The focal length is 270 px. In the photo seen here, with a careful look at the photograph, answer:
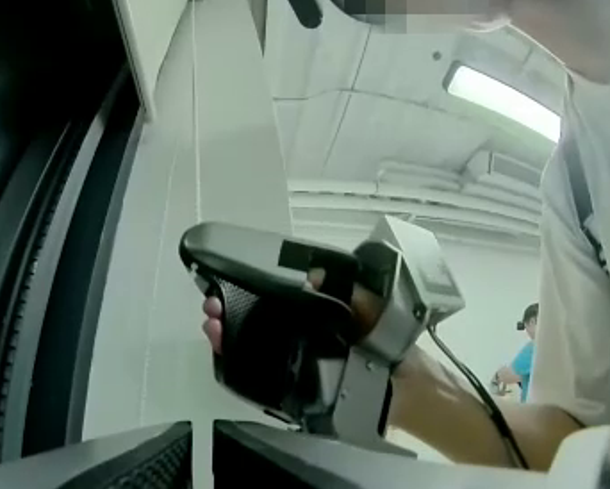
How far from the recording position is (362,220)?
2.414 meters

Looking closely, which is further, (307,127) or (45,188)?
(307,127)

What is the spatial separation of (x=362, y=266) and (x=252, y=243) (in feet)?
0.221

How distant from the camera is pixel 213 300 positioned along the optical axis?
159 millimetres

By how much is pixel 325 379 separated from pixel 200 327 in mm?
172

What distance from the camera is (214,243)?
0.148m

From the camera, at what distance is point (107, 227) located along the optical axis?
258mm

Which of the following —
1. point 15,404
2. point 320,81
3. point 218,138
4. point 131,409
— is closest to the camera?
point 15,404

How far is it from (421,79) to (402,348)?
2043 mm

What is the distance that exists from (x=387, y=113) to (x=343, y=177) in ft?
2.178

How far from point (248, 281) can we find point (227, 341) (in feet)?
0.142

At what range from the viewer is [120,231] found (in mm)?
288

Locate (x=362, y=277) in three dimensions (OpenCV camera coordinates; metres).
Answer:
(0.035, 0.019, 0.168)

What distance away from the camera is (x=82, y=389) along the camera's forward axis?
0.570 ft

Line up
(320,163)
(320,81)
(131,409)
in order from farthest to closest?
(320,163) → (320,81) → (131,409)

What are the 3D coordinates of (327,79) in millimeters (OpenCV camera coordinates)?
(187, -1015, 1656)

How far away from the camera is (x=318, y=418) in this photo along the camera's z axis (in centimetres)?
13.1

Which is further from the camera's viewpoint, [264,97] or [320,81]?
[320,81]

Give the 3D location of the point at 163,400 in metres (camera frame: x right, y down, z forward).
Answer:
(-0.130, 0.153, 0.207)

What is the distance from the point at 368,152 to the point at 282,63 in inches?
38.19

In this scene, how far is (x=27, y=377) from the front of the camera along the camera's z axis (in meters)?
0.130

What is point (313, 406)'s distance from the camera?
0.136 m
